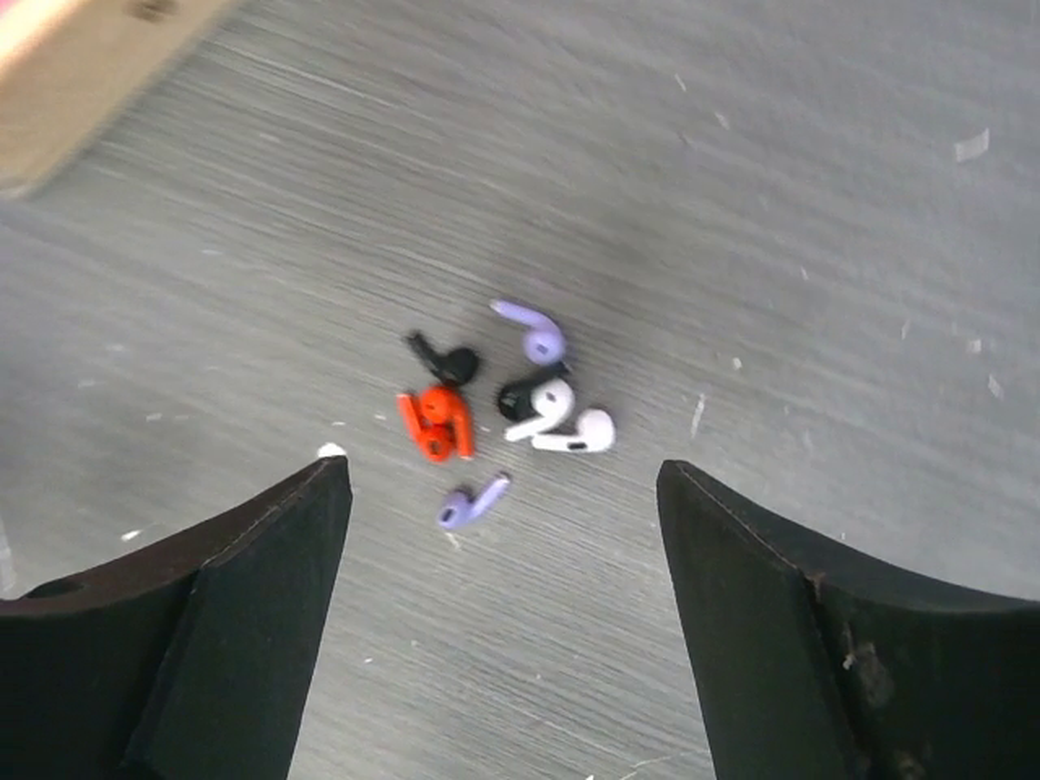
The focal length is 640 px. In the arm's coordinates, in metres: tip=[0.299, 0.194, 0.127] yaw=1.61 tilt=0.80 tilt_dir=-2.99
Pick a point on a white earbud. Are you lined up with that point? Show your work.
White earbud: at (554, 397)
Going straight down, the gripper lands at: (538, 421)
Error right in the image: about 0.007 m
Error up in the image: about 0.010 m
Image right, in the arm's axes = (cos(yaw), sin(yaw)) = (cos(1.61), sin(1.61)) = (-0.039, 0.999)
Image up, in the arm's axes = (-sin(yaw), cos(yaw)) = (-0.999, -0.039)
Move = error right * image right + error up * image up = 0.007 * (-0.039, 0.999) + 0.010 * (-0.999, -0.039) = (-0.010, 0.007) m
New position = tip + move = (0.299, 0.194) + (-0.010, 0.007) = (0.289, 0.201) m
Length of the move = sqrt((-0.010)^2 + 0.007^2) = 0.012 m
Lined up (within 0.02 m)? 0.012 < 0.02, so yes
